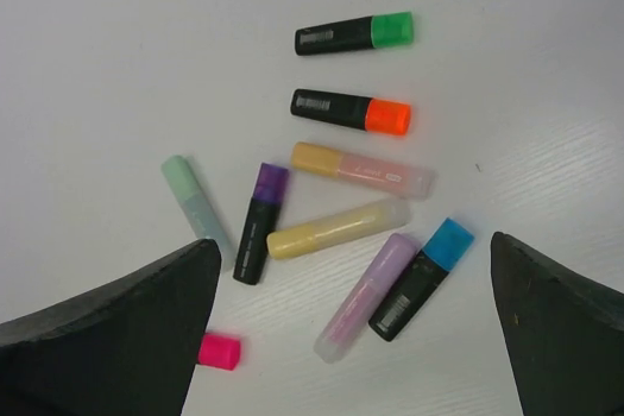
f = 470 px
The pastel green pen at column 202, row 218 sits 43 cm from the camera.
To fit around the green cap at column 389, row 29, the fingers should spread 3 cm.
